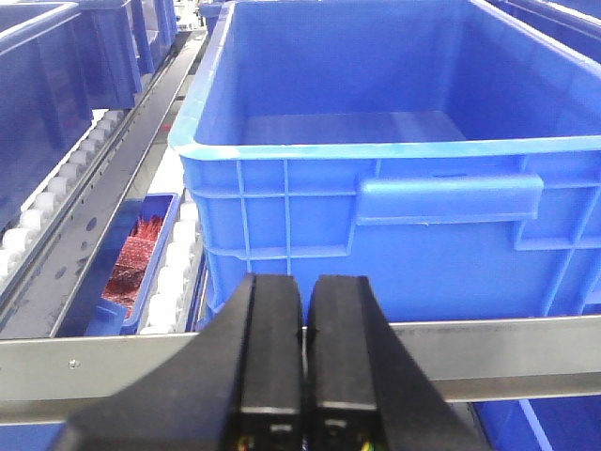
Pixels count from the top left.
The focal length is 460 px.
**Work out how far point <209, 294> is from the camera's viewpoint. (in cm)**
Around 34.9 centimeters.

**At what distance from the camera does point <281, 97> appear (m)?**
Around 0.665 meters.

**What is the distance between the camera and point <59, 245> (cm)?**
Around 42.1 centimeters.

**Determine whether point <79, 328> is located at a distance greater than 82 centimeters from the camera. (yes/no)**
No.

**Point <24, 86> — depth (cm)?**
Around 49.6 centimeters.

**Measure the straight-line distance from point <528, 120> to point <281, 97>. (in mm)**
Around 335 millimeters.

